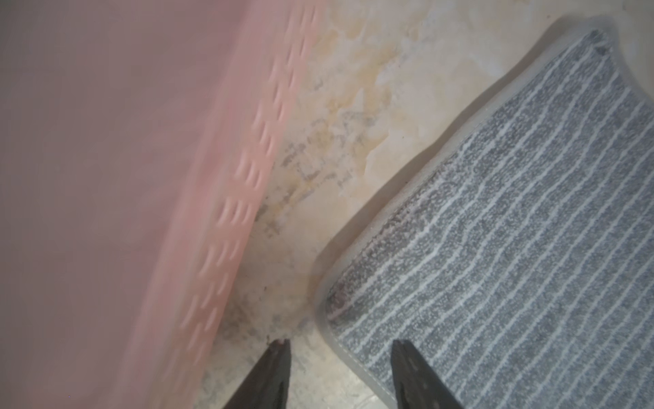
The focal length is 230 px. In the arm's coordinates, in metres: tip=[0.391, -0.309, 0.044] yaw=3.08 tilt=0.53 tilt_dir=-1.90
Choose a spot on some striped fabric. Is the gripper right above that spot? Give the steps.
Striped fabric: at (505, 271)
Going straight down, the gripper lands at: (323, 315)
Offset right in the picture ≈ 0.104 m
Offset up in the picture ≈ 0.017 m
Picture right, in the arm's axes = (cos(yaw), sin(yaw)) = (cos(3.08), sin(3.08)) = (-0.998, 0.062)
Picture up, in the arm's axes = (-sin(yaw), cos(yaw)) = (-0.062, -0.998)
Move = offset right × picture right + offset up × picture up = 0.104 × (-0.998, 0.062) + 0.017 × (-0.062, -0.998) = (-0.105, -0.011) m
Target = tip + move = (0.391, -0.309) + (-0.105, -0.011) = (0.286, -0.320) m
Length of the move = √((-0.105)² + (-0.011)²) = 0.106 m
Lined up (within 0.02 m)? 0.106 ≥ 0.02, so no
